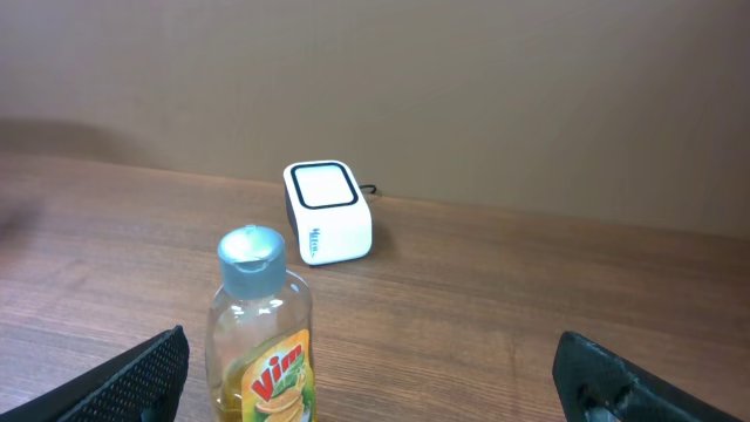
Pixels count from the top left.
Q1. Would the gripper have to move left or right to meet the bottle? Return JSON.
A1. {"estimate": "left"}

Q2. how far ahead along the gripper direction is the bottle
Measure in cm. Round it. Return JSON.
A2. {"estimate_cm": 7}

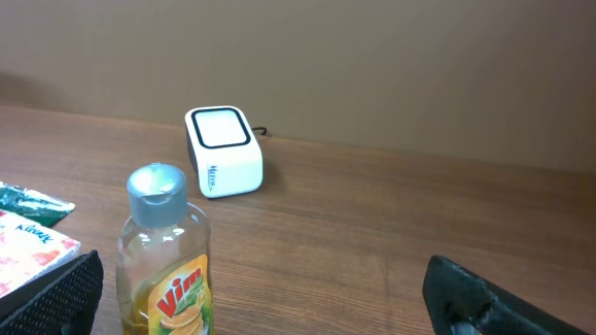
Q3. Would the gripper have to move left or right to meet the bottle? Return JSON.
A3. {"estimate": "left"}

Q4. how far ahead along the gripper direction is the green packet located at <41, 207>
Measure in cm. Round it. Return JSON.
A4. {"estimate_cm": 26}

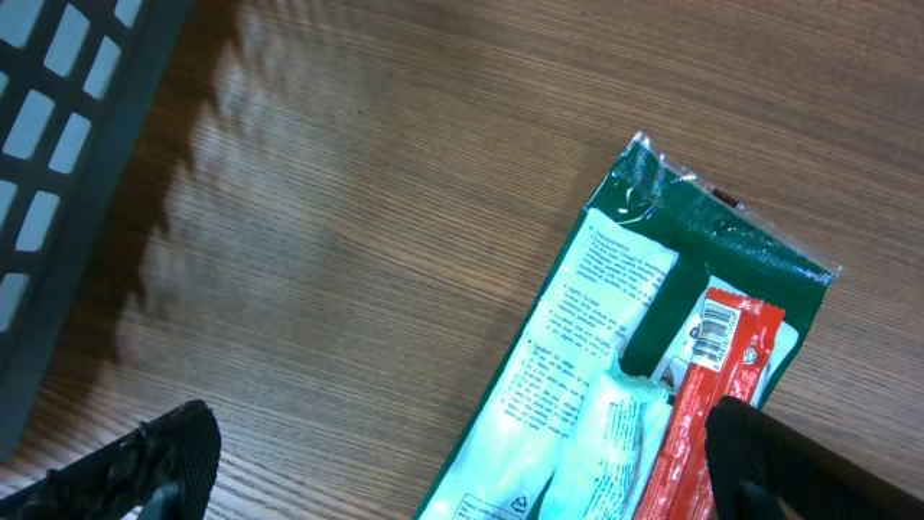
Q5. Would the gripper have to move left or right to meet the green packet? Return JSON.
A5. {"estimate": "right"}

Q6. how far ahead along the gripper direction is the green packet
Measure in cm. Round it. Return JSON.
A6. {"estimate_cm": 16}

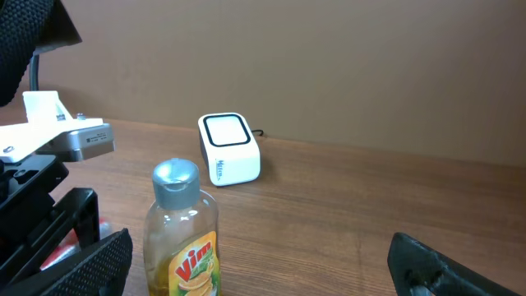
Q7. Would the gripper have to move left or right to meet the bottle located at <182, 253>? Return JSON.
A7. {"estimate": "left"}

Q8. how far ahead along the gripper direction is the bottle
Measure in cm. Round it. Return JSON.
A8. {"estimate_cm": 7}

